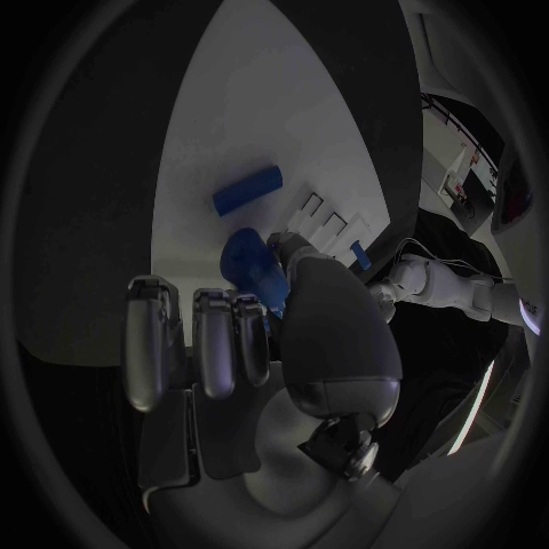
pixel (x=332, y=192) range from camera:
15 centimetres.
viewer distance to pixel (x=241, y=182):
10 centimetres.
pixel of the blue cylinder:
(x=245, y=191)
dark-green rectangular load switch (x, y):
Not in frame.
